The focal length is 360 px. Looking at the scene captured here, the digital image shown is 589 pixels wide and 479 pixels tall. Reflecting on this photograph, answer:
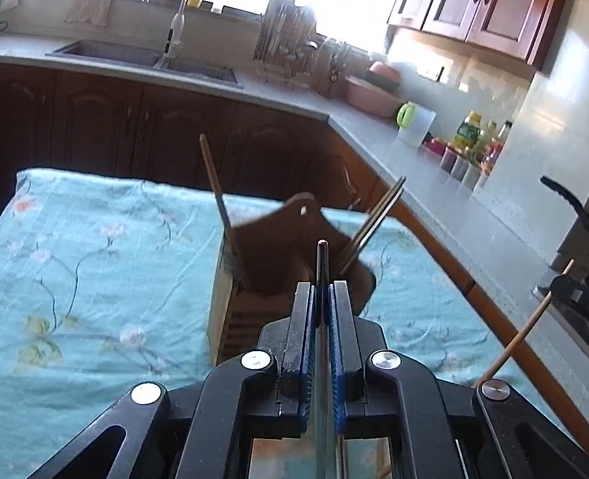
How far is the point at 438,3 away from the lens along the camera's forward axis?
43.24 inches

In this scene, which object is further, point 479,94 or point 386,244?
point 479,94

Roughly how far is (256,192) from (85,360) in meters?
1.186

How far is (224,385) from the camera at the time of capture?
73 mm

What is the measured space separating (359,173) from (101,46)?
129.4cm

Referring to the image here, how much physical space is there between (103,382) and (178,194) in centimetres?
38.2

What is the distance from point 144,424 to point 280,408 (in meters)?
0.029

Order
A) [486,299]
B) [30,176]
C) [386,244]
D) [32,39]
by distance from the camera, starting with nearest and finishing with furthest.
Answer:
[30,176] < [486,299] < [386,244] < [32,39]

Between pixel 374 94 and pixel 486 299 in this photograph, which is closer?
pixel 486 299

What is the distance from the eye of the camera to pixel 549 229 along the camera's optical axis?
761 millimetres

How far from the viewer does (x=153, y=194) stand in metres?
0.579

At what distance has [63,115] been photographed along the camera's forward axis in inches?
40.96

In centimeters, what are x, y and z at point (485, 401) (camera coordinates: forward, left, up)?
(6.3, -4.0, -3.6)

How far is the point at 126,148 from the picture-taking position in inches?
46.88

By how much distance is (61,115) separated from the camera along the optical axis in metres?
1.038

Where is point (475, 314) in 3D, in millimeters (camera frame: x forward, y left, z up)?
(581, -326, -145)

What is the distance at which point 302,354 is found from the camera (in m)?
0.086

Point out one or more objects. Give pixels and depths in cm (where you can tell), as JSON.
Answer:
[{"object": "blue cloth", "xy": [63, 260], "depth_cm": 39.0}, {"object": "wooden holder", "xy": [242, 301], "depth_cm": 30.3}, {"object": "dark chopstick", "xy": [322, 277]}]
